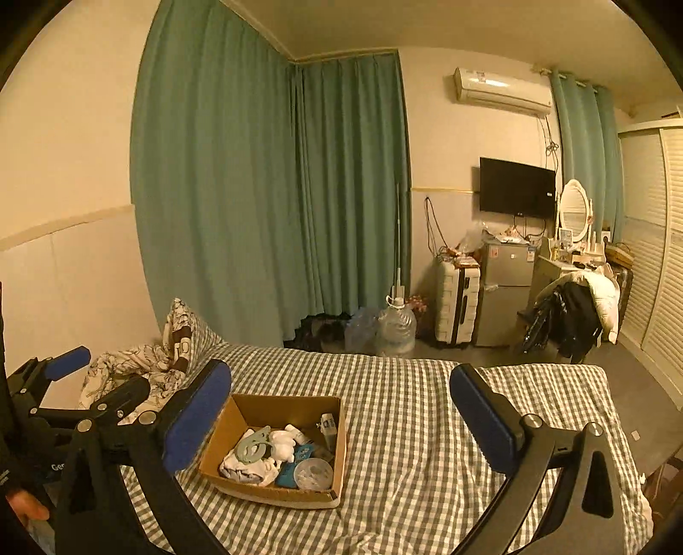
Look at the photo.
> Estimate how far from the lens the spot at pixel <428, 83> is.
about 162.3 cm
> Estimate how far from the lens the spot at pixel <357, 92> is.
about 177.4 cm
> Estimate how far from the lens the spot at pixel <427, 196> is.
about 196.2 cm
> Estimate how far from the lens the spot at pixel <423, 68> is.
about 158.2 cm
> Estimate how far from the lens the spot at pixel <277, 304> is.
about 183.0 cm
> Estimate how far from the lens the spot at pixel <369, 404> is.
about 53.6 cm
